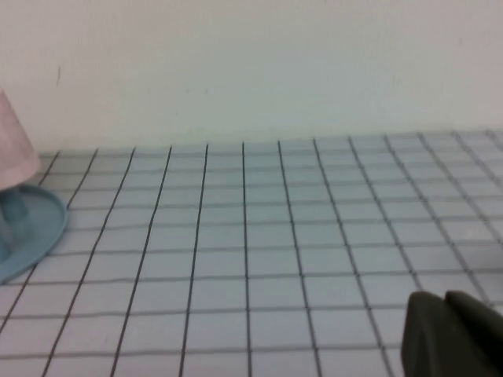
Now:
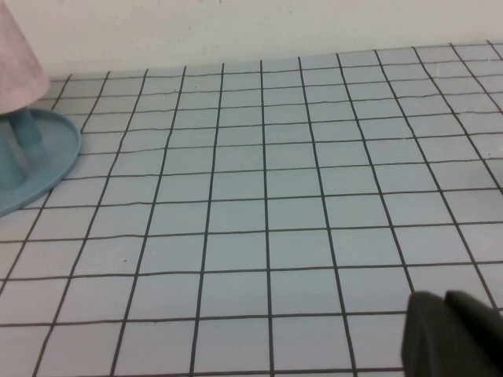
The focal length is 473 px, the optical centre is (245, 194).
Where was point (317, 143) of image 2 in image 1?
[295, 223]
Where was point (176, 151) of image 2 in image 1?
[160, 228]
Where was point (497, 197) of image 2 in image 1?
[464, 278]
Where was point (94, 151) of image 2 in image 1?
[80, 227]
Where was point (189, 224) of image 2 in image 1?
[171, 302]
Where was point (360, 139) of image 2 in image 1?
[335, 220]
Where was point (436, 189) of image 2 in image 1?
[408, 271]
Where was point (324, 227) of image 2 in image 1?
[303, 307]
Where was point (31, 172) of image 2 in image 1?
[16, 247]
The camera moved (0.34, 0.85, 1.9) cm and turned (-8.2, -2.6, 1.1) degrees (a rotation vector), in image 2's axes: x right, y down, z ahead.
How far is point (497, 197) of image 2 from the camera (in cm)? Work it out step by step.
Same point in image 1: (464, 278)
Lens distortion: small
With the camera's turn undone = (464, 278) rotated by (8.2, 2.6, -1.1) degrees = (488, 206)
Disparity in x = 488 - 497 = -9 px, too small to triangulate
Depth ≈ 37.9 cm
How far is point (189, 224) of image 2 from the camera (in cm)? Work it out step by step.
Same point in image 1: (171, 302)
Lens distortion: small
With the camera's turn undone = (171, 302) rotated by (8.2, 2.6, -1.1) degrees = (196, 233)
Disparity in y = 233 - 224 = 9 px, too small to triangulate
Depth ≈ 37.3 cm
